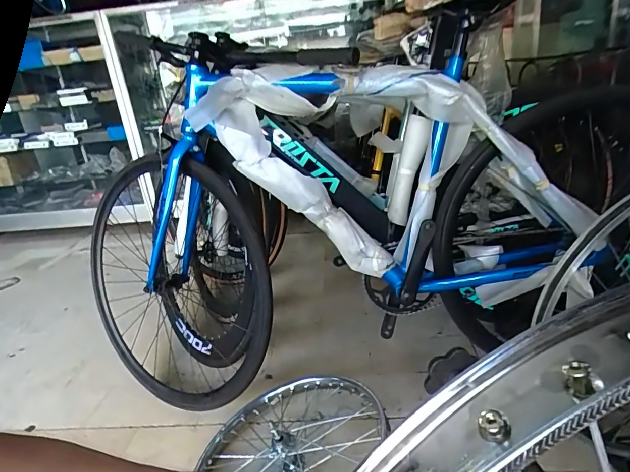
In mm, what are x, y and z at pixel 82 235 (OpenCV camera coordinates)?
(-1342, -4, 2291)

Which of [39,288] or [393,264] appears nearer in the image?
[393,264]

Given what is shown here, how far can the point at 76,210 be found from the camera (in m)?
2.325

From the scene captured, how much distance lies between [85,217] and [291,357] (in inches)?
68.90

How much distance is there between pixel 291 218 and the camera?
7.014ft

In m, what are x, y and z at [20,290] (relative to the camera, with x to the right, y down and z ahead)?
(-1.371, 0.253, 1.851)

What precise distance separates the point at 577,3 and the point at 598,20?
0.823 ft

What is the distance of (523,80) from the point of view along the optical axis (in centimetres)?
146.4

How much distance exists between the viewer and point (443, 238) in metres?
0.988

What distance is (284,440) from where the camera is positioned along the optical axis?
78.8 centimetres

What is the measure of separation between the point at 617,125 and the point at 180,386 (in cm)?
130.8

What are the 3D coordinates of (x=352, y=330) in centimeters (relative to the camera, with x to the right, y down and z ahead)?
(12.4, 31.2, 131.6)

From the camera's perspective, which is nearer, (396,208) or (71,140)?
(396,208)

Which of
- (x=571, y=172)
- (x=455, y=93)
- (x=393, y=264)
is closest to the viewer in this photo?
(x=455, y=93)

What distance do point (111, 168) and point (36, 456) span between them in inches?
95.39

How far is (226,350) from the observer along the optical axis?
1061mm

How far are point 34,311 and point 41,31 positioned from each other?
5.045ft

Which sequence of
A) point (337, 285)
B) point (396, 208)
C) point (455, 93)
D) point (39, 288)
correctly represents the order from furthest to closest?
point (39, 288) → point (337, 285) → point (396, 208) → point (455, 93)

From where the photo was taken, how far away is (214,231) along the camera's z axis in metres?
1.131

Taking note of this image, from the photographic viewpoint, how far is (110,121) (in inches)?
89.42

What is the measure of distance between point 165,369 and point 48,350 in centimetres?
54.7

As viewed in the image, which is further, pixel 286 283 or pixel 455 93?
pixel 286 283

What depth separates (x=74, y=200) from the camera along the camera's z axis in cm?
237.3
